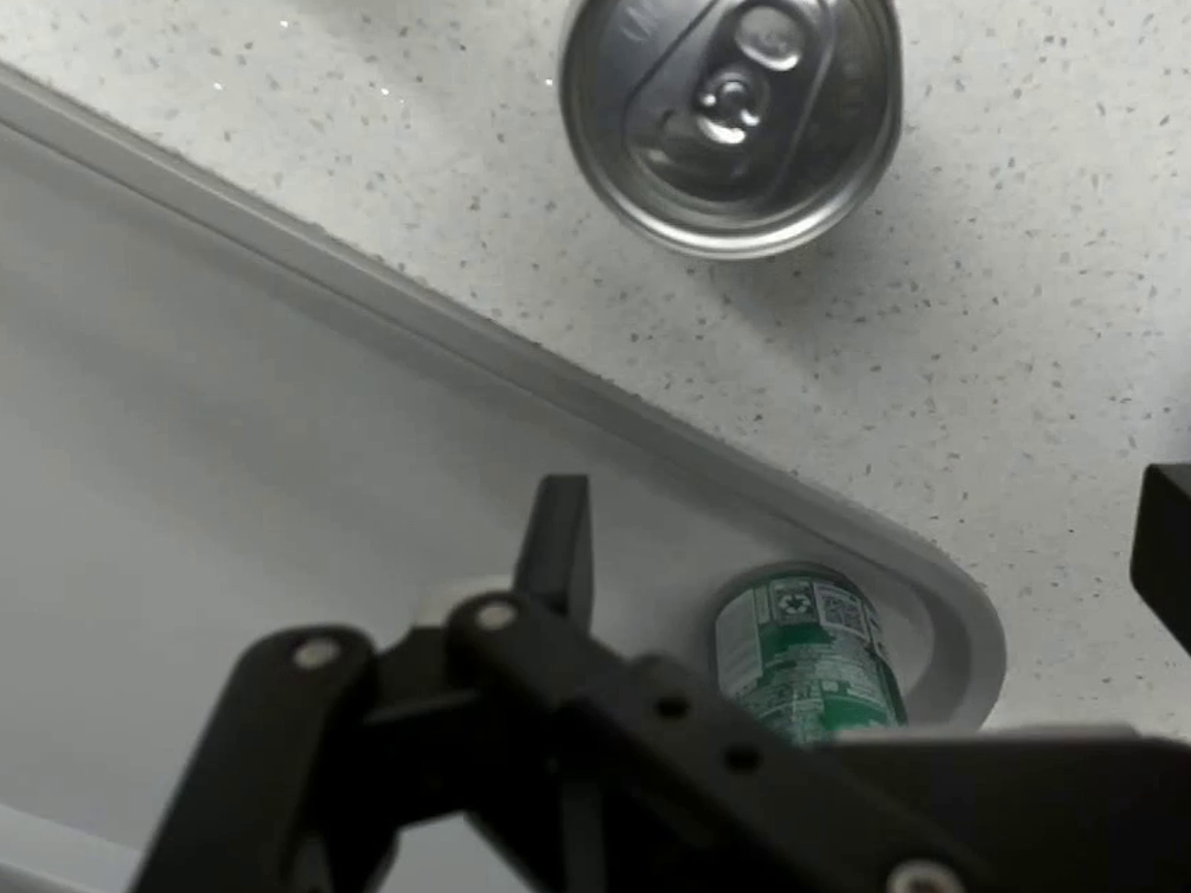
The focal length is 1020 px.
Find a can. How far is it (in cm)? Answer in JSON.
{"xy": [728, 64], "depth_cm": 15.4}
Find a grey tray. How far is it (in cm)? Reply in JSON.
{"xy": [159, 440], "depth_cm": 30.8}
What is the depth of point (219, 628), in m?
0.34
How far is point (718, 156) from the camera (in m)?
0.16
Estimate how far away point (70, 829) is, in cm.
39.5
